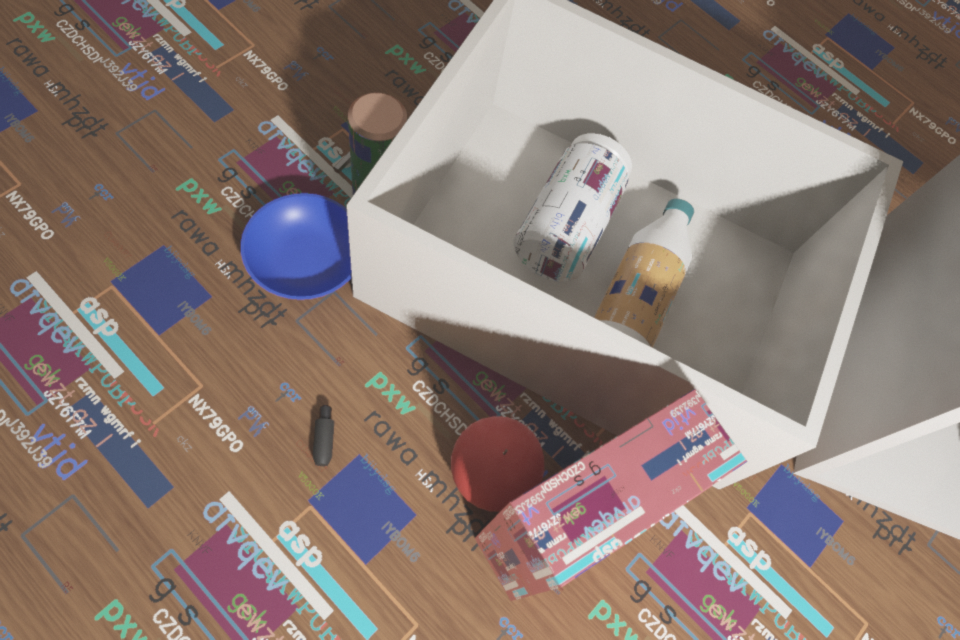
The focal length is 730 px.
Let me know the depth of the plug at 323,437. (Unit: centimeters) Number only. -> 65.4
Report the depth value at the bowl at 298,246. (Unit: centimeters) Number only. -> 74.0
Camera-to-box at 608,498 range? (Unit: centimeters) Number only. -> 48.5
The surface at 547,116 vs the bottle at 649,275: how much deeper into the scene is the first? (Unit: centimeters) Number only. -> 11.3
Depth to the surface at 835,338, please. (Unit: centimeters) Number only. -> 58.4
If I'm looking through this camera, how far away is the surface at 56,259? (Unit: centimeters) Number only. -> 70.7
The surface at 777,281 — depth? (Unit: centimeters) Number only. -> 79.7
Estimate how far the plug at 323,437 lies from the bowl at 298,246 in the physical scene. (Unit: centimeters) Number only. -> 20.3
